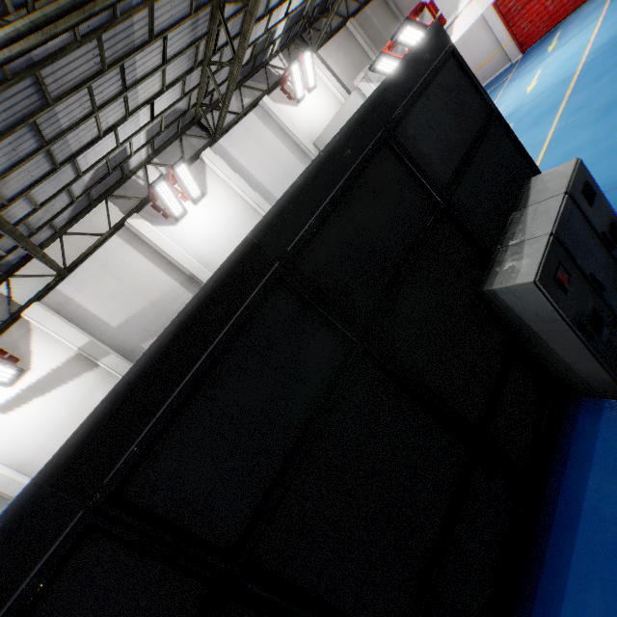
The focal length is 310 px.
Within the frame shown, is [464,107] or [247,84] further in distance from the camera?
[247,84]

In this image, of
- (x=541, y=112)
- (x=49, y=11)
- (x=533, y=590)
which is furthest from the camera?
(x=541, y=112)

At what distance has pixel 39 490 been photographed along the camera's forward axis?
172cm

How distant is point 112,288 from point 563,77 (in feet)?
57.5

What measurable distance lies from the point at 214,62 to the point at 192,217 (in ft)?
16.4

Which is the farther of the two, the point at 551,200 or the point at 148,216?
the point at 148,216

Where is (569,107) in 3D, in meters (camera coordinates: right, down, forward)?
(7.90, -6.09, 9.35)

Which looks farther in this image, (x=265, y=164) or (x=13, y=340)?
(x=265, y=164)

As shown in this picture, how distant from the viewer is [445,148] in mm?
3754

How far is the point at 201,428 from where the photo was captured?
2.18 m

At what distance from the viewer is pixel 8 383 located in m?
8.83

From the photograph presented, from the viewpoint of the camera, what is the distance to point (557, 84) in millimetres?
11062

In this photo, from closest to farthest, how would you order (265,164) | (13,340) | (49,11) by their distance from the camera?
(49,11), (13,340), (265,164)

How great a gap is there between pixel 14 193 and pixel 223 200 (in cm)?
649

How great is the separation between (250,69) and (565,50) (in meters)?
13.1

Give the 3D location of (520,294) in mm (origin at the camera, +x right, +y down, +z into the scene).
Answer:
(2256, -149, 3289)

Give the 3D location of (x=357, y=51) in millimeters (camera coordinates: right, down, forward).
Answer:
(2648, -13976, 16781)

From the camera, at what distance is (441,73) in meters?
3.89

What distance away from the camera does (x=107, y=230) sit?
1051cm

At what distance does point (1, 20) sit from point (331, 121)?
11.5 metres

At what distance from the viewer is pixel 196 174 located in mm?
12117

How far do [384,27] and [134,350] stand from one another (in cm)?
2191

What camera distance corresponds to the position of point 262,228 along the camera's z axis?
8.22ft
